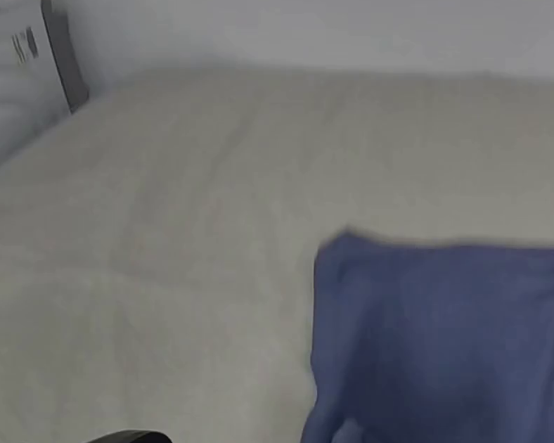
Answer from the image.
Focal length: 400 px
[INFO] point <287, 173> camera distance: 52 cm
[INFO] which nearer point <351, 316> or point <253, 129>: point <351, 316>
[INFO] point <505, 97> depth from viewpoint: 68 cm
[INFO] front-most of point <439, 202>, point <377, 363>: point <377, 363>
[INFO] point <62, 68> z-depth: 116 cm
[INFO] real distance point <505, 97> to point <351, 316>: 62 cm
